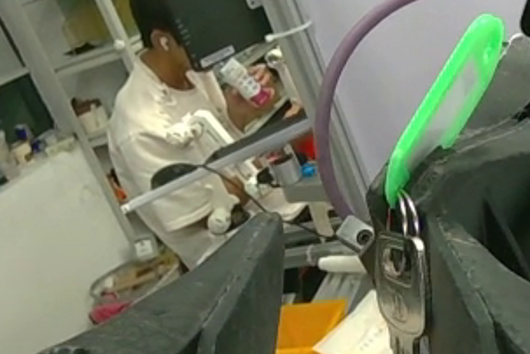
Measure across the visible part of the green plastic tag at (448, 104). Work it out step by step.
True span: about 4.7 cm
Edges: (388, 202), (501, 20)
Span in the image = sqrt((501 - 388)^2 + (202 - 20)^2) = 214 px
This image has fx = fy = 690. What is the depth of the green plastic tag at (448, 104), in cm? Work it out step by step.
Distance = focal length * true span / span in the image = 690 * 4.7 / 214 = 15.2 cm
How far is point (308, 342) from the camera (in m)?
1.049
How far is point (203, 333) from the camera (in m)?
0.083
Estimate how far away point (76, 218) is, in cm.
271.3
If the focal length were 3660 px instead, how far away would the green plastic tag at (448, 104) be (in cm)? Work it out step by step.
Distance = focal length * true span / span in the image = 3660 * 4.7 / 214 = 80.4 cm
